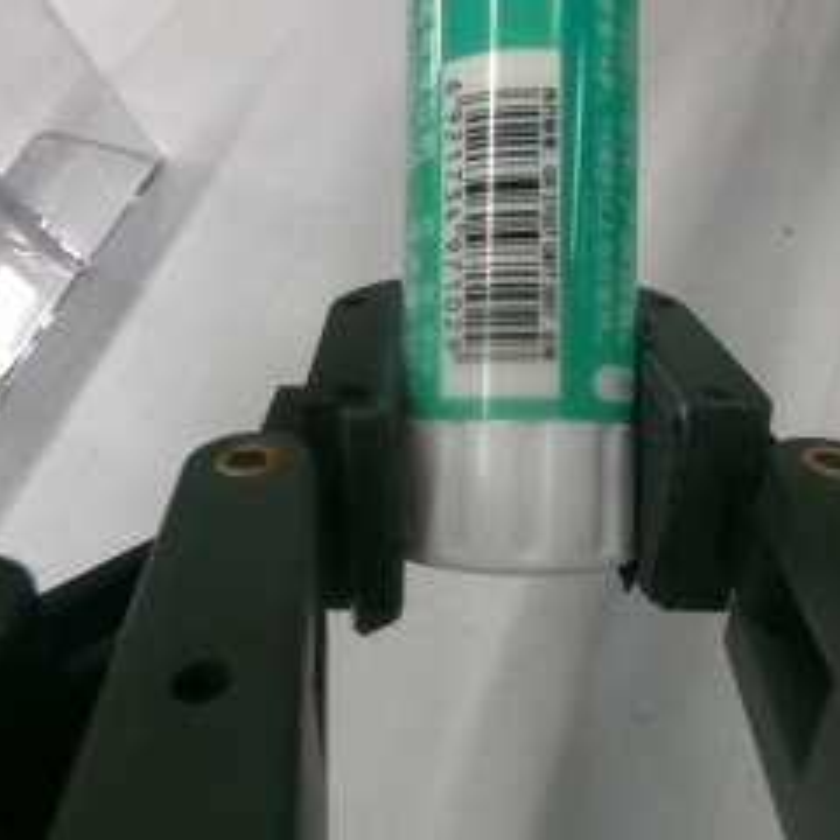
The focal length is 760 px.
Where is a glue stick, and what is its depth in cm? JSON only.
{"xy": [516, 288], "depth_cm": 9.0}
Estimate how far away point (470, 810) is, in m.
0.134
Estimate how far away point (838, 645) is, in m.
0.064
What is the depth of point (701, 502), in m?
0.085
